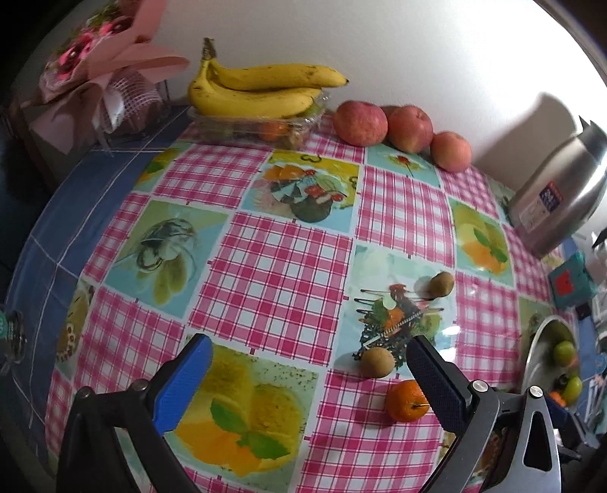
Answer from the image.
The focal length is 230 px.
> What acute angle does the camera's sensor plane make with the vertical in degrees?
59 degrees
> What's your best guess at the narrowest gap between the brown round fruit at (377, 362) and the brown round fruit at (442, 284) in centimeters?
8.3 centimeters
